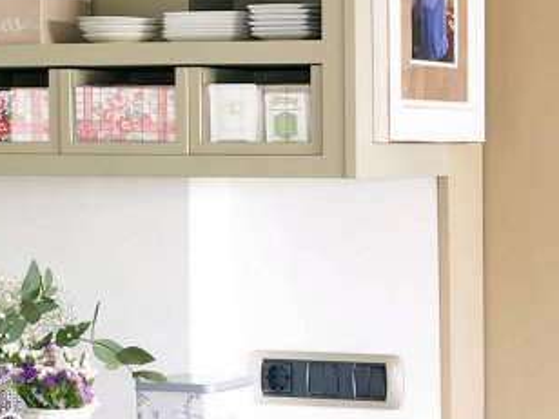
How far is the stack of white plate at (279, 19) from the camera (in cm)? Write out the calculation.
Opposite edges: (247, 22), (320, 21)
Physical size ≈ 9.7 cm
Size in the image = sqrt((320 - 247)^2 + (22 - 21)^2) = 73 px
Focal length ≈ 2080 px
Distance from the camera = focal length * physical size / size in the image = 2080 * 9.7 / 73 = 276.4 cm
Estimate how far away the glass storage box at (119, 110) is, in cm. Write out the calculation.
Opposite edges: (68, 114), (181, 114)
Physical size ≈ 15.7 cm
Size in the image = 181 - 68 = 113 px
Distance from the camera = focal length * physical size / size in the image = 2080 * 15.7 / 113 = 289.0 cm
